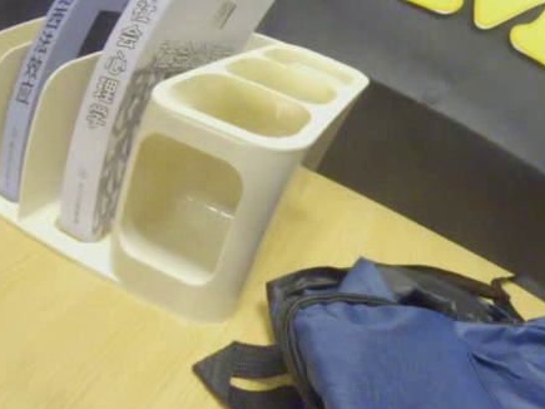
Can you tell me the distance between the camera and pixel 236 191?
0.913 feet

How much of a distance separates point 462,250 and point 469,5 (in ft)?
1.580

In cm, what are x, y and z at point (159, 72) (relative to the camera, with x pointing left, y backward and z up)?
(9.4, -29.8, 11.8)

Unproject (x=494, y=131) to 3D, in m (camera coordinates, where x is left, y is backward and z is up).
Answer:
(-0.323, -0.564, 0.145)

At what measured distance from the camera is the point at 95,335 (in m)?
0.244

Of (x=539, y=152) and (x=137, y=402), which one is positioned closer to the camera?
(x=137, y=402)

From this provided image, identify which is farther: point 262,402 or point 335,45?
point 335,45

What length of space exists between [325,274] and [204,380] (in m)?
0.129

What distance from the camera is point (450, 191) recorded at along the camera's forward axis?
62.1cm

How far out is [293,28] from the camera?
2.208ft

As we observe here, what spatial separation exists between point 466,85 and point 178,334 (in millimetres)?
563

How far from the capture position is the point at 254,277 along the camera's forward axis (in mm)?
348

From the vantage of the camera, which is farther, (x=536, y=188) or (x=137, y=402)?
(x=536, y=188)

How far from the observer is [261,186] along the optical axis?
0.245 metres

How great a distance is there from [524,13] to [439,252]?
1.575 ft

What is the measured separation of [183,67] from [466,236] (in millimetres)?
540

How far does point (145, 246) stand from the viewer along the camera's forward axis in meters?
0.300

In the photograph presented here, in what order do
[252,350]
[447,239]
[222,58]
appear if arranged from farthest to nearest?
[447,239] → [222,58] → [252,350]

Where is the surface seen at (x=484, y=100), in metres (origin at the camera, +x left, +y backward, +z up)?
(-0.304, -0.567, 0.199)

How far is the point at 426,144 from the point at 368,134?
0.309 feet

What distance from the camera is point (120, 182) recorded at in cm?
32.4

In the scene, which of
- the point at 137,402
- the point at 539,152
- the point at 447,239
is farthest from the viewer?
the point at 447,239

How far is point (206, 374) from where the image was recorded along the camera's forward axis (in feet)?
0.760
